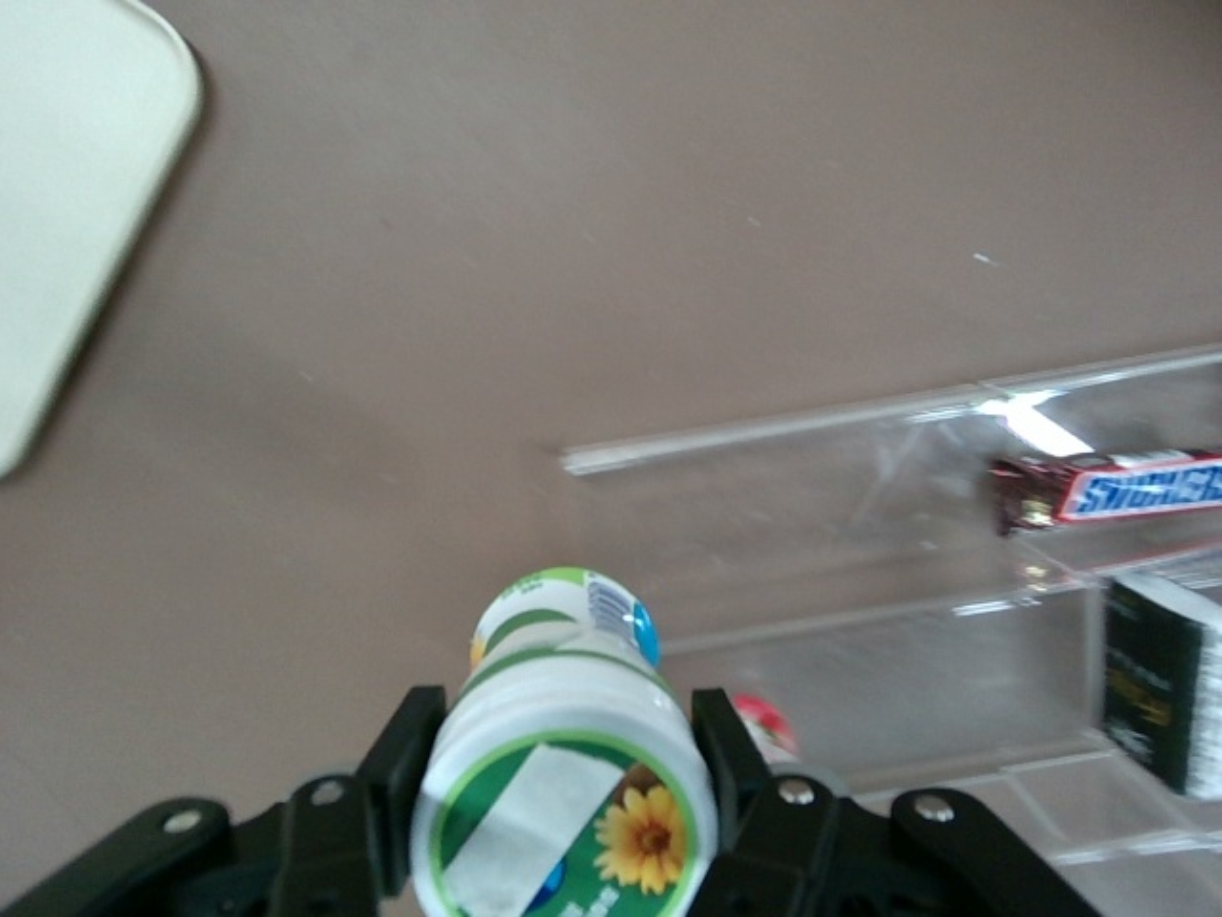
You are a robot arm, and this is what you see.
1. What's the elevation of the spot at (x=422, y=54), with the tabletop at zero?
~0 millimeters
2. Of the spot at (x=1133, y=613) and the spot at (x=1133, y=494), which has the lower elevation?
The spot at (x=1133, y=494)
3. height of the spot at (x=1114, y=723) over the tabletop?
~110 millimeters
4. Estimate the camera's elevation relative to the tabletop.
~397 millimeters
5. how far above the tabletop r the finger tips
~253 millimeters
